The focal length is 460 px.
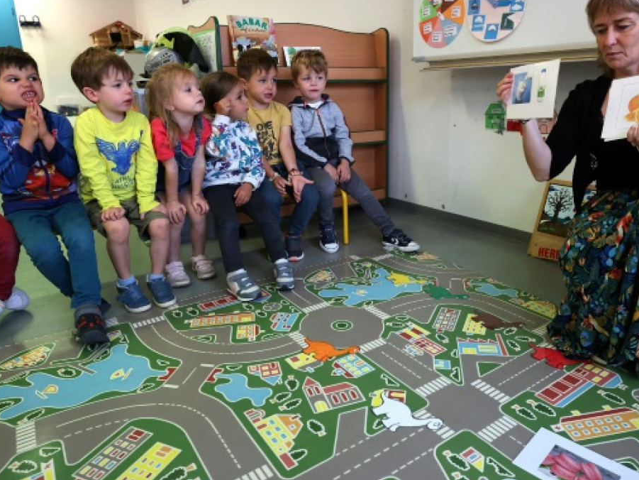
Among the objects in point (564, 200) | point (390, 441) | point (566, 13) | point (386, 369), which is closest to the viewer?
point (390, 441)

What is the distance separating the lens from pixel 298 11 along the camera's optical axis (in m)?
3.44

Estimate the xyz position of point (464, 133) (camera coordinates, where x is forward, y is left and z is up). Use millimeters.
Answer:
(2450, -801, 590)

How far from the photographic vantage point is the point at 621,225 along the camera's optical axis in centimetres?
116

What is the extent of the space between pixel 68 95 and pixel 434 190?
564cm

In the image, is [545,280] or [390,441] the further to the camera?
[545,280]

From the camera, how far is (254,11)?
4014mm

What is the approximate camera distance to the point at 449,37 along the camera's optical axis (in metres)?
2.14

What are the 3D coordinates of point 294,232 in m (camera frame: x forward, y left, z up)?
(2.24, 0.11, 0.04)

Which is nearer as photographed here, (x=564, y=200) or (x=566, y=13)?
(x=566, y=13)

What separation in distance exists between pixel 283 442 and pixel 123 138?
123cm

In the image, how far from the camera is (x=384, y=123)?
9.25 feet

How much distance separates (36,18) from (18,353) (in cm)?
614

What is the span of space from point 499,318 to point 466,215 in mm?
1138

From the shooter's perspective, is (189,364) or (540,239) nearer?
(189,364)

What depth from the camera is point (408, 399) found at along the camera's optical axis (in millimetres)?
1175

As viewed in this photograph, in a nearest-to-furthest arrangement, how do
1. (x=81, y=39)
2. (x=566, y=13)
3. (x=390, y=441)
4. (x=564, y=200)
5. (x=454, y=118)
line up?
(x=390, y=441), (x=566, y=13), (x=564, y=200), (x=454, y=118), (x=81, y=39)

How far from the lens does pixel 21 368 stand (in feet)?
4.70

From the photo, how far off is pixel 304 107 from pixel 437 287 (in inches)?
44.5

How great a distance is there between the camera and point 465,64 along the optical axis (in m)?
2.08

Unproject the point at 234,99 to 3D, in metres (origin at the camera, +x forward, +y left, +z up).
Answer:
(1.97, 0.36, 0.61)

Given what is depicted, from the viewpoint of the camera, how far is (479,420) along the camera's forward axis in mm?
1086

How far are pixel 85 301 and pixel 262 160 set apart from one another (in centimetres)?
89
